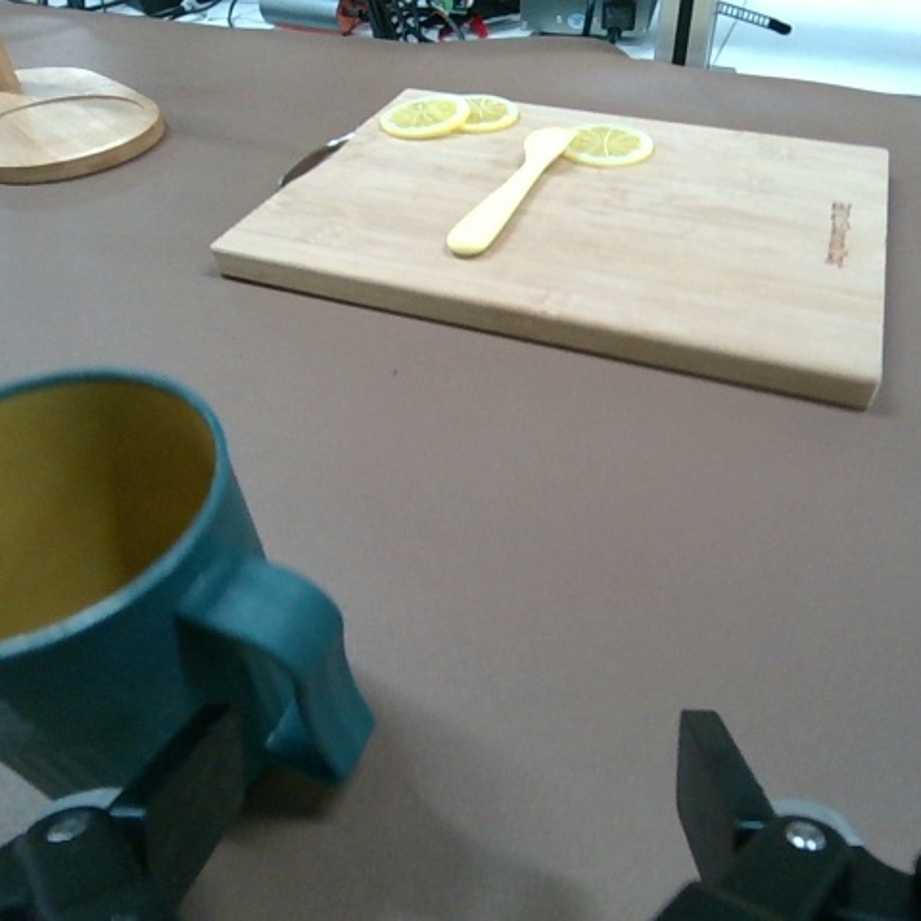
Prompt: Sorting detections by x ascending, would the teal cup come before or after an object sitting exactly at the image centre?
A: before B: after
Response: A: before

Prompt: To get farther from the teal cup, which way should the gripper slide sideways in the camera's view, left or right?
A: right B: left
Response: A: right

